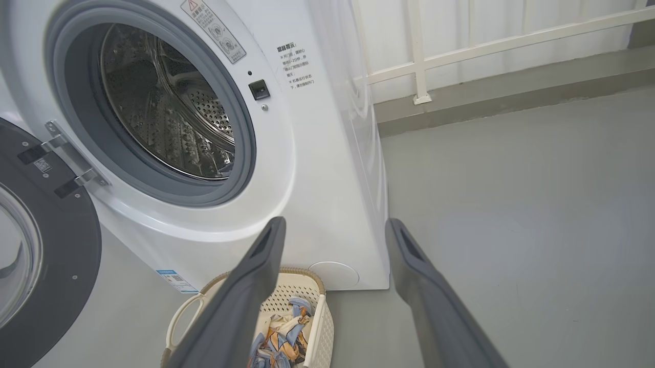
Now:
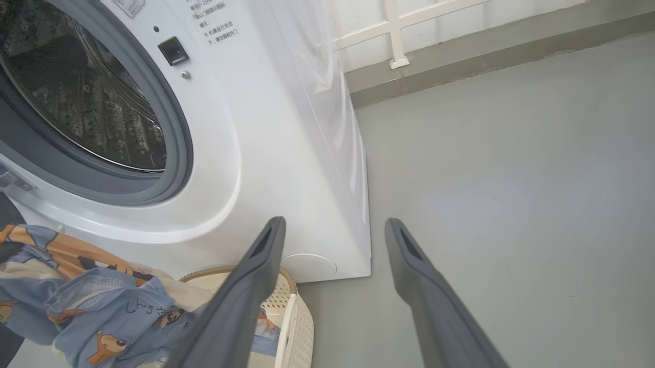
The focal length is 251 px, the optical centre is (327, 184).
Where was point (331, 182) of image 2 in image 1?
[365, 200]
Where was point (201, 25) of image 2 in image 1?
[288, 75]
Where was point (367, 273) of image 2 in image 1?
[386, 286]
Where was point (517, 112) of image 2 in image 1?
[532, 151]
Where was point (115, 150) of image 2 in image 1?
[171, 159]
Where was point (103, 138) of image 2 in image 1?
[162, 148]
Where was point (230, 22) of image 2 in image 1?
[309, 75]
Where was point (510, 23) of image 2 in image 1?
[529, 69]
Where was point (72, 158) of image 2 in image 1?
[144, 162]
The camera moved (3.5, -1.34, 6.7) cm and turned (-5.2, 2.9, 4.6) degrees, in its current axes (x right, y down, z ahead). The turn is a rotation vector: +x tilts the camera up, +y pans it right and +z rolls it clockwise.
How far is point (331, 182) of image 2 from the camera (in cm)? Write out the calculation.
Same point in image 1: (365, 200)
Lens distortion: small
With the camera's turn undone = (365, 200) rotated by (5.2, -2.9, -4.6) degrees = (352, 175)
Disparity in x = 352 - 331 = 21 px
Pixels from centre = 352 - 327 = 25 px
Depth = (focal length * move right - pixels from centre * move ahead) / disparity = (251 * 3.5 - 25 * 6.7) / 21 = (878.5 - 167.5) / 21 = 711 / 21 = 33.9 cm
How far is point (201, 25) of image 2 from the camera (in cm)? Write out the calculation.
Same point in image 1: (288, 75)
Lens distortion: small
With the camera's turn undone = (288, 75) rotated by (5.2, -2.9, -4.6) degrees = (263, 50)
Disparity in x = 263 - 201 = 62 px
Pixels from centre = 263 - 327 = -64 px
Depth = (focal length * move right - pixels from centre * move ahead) / disparity = (251 * 3.5 - (-64) * 6.7) / 62 = (878.5 - (-428.8)) / 62 = 1307.3 / 62 = 21.1 cm
